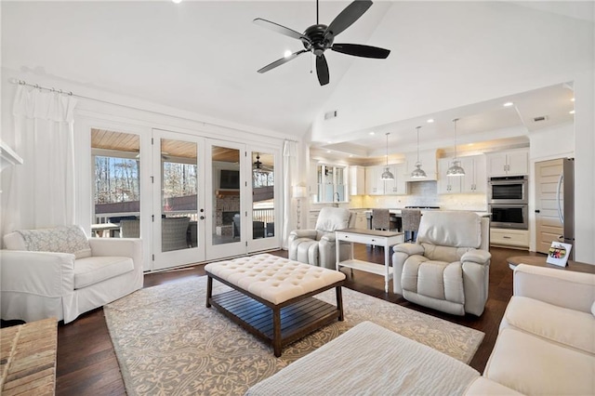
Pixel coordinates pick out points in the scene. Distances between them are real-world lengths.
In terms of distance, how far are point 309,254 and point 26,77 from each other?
4.33 meters

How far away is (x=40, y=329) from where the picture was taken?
5.43ft

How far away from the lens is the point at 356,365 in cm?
118

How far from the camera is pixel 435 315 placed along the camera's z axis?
2.63m

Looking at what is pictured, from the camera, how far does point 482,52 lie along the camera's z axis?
340 centimetres

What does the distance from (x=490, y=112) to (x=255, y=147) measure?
15.0ft

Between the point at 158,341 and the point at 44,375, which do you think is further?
the point at 158,341

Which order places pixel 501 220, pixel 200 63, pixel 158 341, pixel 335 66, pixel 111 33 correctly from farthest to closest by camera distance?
pixel 501 220, pixel 335 66, pixel 200 63, pixel 111 33, pixel 158 341

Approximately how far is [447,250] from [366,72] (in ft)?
11.1

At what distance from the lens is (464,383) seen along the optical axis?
1046mm

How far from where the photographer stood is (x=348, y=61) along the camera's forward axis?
479cm

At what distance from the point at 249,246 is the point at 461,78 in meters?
4.63

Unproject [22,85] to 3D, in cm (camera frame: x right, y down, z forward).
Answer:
(-329, -135, 308)

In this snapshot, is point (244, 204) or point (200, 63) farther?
point (244, 204)

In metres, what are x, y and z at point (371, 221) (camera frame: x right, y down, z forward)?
(1.76, 0.56, 6.12)

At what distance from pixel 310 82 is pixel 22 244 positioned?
15.2 feet

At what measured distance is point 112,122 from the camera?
383 centimetres

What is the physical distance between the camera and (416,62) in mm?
4023

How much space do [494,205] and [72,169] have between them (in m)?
8.06

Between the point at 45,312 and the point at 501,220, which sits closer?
the point at 45,312

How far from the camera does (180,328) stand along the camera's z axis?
7.84 feet

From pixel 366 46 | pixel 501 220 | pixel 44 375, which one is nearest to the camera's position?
pixel 44 375

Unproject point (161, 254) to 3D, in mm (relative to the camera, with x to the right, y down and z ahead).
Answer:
(-2248, 929, 4254)
